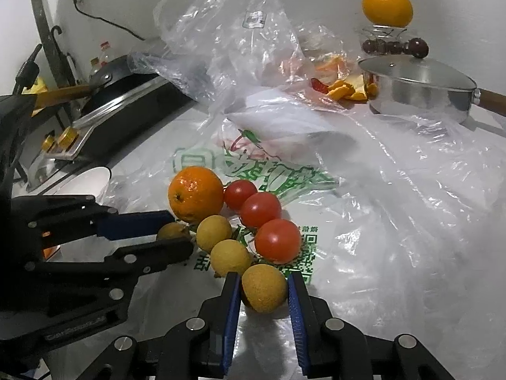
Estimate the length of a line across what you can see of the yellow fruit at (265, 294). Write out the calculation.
Actual size ≈ 2.5 cm
Edge pixels: (260, 263), (269, 313)
Apparent size = √((269 - 260)² + (313 - 263)²) = 51 px
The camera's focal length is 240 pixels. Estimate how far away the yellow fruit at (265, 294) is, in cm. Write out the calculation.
Distance from the camera = focal length × actual size / apparent size = 240 × 2.5 / 51 = 11.8 cm
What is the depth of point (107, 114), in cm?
30.4
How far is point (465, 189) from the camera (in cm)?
9.6
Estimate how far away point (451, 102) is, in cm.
18.4
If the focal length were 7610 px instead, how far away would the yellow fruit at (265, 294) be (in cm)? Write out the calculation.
Distance from the camera = focal length × actual size / apparent size = 7610 × 2.5 / 51 = 373.0 cm
